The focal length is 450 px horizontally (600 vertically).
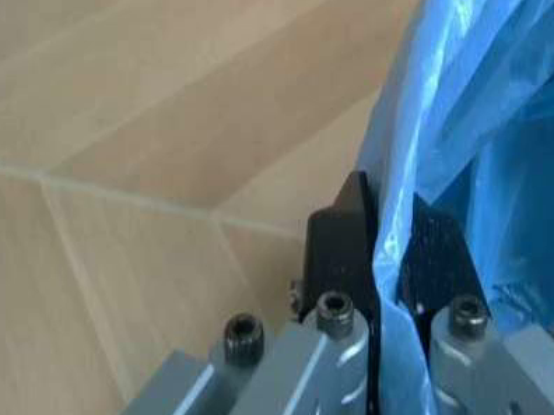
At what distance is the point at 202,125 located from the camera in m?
0.58

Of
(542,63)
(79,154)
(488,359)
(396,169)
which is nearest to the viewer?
(488,359)

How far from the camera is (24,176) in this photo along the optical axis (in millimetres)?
567

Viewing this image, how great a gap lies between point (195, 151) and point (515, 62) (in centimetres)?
44.6

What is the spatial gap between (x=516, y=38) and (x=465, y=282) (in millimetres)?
99

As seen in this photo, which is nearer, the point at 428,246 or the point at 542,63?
the point at 428,246

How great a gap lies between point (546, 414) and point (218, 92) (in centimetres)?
56.4

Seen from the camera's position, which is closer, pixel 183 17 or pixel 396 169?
pixel 396 169

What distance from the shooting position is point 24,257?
52.9 centimetres

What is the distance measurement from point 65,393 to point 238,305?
176 millimetres

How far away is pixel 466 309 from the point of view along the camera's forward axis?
0.296 ft

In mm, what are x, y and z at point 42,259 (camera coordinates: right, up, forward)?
(-250, -42, 527)

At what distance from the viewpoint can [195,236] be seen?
20.83 inches

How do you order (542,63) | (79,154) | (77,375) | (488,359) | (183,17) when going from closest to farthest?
(488,359)
(542,63)
(77,375)
(79,154)
(183,17)

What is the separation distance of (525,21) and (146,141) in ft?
1.61

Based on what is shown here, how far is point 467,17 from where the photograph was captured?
0.11 meters

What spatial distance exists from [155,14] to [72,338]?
1.140 feet

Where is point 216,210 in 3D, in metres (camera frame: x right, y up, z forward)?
(-0.067, -0.002, 0.540)

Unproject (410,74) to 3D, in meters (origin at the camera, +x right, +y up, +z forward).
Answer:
(0.033, 0.025, 0.108)

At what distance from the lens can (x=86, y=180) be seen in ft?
1.84

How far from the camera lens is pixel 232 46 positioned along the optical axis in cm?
63.1

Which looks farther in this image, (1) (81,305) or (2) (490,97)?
(1) (81,305)

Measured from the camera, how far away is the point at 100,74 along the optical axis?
24.46 inches
